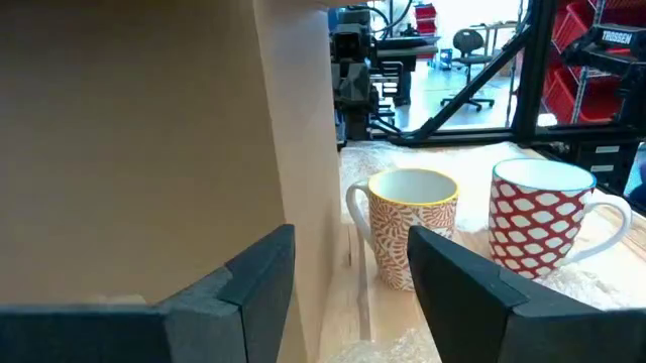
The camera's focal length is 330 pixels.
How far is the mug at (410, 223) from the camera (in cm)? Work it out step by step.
True size ≈ 8.5 cm
Edges: (368, 244), (456, 202)
Size in pixels = √((456 - 368)² + (244 - 202)²) = 98 px
Depth = focal length × true size / size in pixels = 330 × 8.5 / 98 = 28.6 cm
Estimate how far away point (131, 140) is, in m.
0.16
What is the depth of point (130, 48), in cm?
14.1
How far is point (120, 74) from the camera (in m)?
0.15
